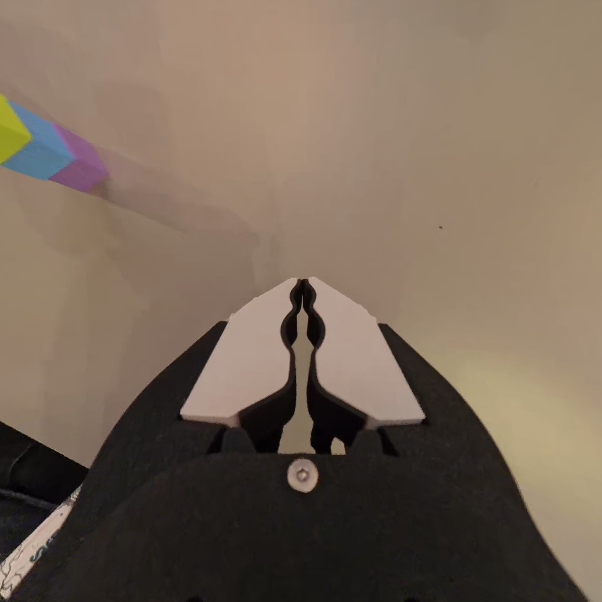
[request] What distance separates the spot at (292, 410) from the camera?
A) 0.3 inches
B) 0.6 inches
C) 3.0 inches
D) 1.4 inches
[reply] C) 3.0 inches
[request] does the camera sit more than 10 inches from the spot at (423, 205)
A) No
B) Yes
[reply] A) No
[request] Range to the spot at (211, 409)?
A) 1.7 inches
B) 2.6 inches
C) 1.2 inches
D) 0.8 inches
[reply] B) 2.6 inches
[request] how far apart the spot at (424, 16) and the spot at (211, 409)
A) 22.1 inches
B) 33.0 inches
C) 14.8 inches
D) 9.9 inches
[reply] D) 9.9 inches
